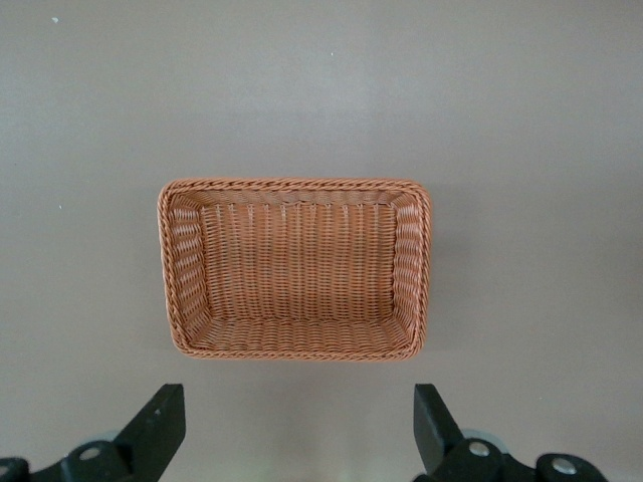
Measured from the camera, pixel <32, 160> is 0.54 meters away.
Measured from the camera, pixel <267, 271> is 0.56 meters away.
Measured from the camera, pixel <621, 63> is 0.50 meters away.
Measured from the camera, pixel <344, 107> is 0.51 meters away.
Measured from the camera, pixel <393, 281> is 0.56 meters away.
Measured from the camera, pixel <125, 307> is 0.58 meters away.
